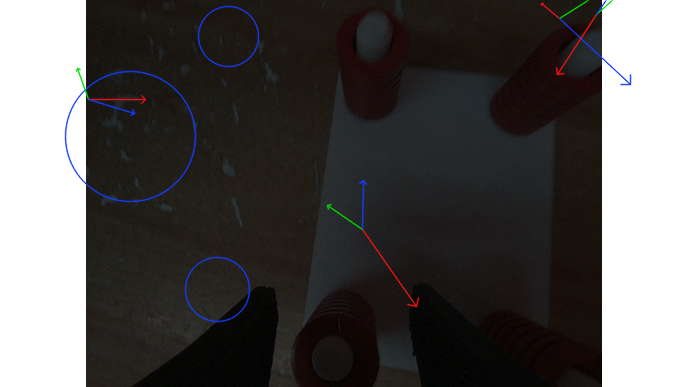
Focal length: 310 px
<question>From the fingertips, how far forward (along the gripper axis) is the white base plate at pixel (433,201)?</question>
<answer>7.4 cm.</answer>
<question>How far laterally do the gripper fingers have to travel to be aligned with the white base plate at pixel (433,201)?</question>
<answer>Right: 4.6 cm.</answer>
